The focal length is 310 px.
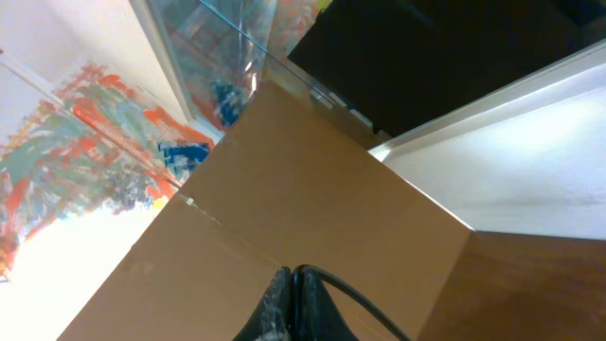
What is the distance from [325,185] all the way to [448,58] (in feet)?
1.95

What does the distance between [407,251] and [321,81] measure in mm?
535

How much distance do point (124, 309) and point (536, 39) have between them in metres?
1.54

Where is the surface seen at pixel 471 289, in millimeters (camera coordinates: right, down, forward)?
(450, 315, 802)

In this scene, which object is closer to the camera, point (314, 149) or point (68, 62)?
point (314, 149)

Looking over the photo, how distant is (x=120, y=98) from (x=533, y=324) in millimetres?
2020

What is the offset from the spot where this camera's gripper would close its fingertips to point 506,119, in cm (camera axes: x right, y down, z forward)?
(33.2, -11.5, 39.6)

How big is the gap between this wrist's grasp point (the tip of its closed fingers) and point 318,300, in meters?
0.03

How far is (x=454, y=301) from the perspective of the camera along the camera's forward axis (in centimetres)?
82.0

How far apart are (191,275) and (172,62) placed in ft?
3.31

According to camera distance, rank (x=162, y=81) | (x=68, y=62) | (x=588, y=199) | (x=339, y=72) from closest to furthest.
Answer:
(x=588, y=199), (x=339, y=72), (x=162, y=81), (x=68, y=62)

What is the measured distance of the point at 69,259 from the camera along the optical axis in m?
1.54

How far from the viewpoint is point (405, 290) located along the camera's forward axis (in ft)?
2.77

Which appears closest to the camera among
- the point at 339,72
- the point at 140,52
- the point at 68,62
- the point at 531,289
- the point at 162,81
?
the point at 531,289

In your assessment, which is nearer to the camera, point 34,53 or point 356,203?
point 356,203

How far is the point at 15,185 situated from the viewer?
153.3cm

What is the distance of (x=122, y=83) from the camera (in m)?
1.77

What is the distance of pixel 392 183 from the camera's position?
2.898 ft

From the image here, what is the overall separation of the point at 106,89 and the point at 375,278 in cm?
176.3

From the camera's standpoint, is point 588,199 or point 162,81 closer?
point 588,199

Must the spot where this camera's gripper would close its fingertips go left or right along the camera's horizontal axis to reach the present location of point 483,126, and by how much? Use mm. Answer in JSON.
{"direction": "right", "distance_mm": 321}

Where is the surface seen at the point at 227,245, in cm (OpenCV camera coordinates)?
(-17.9, 18.9, 76.0)

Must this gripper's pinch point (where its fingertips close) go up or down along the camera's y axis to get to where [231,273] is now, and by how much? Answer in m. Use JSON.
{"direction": "down", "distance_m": 0.220}

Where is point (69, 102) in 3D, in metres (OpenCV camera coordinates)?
(-1.274, -0.368, 1.680)

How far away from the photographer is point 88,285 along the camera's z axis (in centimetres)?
154.5

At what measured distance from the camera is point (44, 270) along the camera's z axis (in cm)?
150.8

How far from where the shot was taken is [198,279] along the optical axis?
2.410 feet
